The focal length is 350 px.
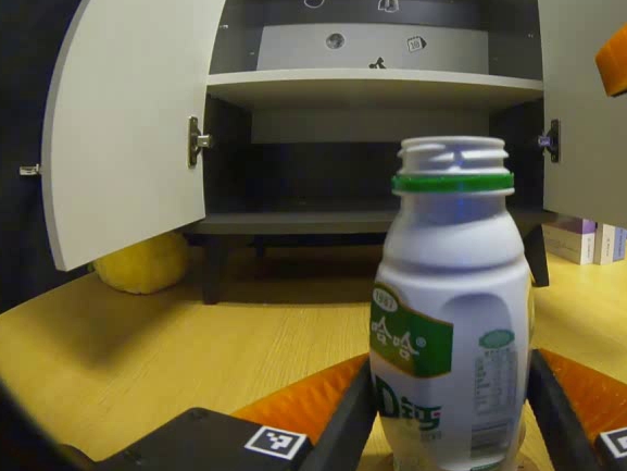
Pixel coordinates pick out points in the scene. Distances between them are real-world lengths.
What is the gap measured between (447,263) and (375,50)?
0.678 metres

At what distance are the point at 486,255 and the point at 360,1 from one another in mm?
749

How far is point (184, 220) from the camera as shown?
37.9 cm

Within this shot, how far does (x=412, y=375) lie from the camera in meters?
0.098

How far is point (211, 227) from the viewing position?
41.7 centimetres

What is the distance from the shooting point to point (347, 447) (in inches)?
3.72

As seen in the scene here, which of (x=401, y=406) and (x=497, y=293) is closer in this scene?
(x=497, y=293)

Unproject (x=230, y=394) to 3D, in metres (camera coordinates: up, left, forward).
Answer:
(-0.157, 0.088, 0.279)

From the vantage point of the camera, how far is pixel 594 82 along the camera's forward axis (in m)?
0.237

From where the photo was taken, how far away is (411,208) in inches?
3.80

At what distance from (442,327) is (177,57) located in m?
0.384

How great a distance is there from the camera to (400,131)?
60.4 centimetres

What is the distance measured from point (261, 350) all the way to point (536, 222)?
1.238 feet

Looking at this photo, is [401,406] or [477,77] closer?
[401,406]

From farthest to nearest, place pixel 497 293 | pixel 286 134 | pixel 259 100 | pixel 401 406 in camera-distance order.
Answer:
pixel 286 134
pixel 259 100
pixel 401 406
pixel 497 293

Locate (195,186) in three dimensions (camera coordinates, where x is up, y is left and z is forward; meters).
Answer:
(0.060, 0.148, 0.406)

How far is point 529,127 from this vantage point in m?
0.410

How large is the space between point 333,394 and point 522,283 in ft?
0.263

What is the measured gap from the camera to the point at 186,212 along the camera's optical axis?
15.12 inches

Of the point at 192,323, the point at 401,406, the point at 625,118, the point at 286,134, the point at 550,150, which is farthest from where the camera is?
the point at 286,134

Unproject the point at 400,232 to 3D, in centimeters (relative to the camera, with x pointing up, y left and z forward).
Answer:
(0.1, -2.6, 10.1)

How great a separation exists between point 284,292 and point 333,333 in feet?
0.479

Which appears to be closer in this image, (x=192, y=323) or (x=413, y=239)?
(x=413, y=239)
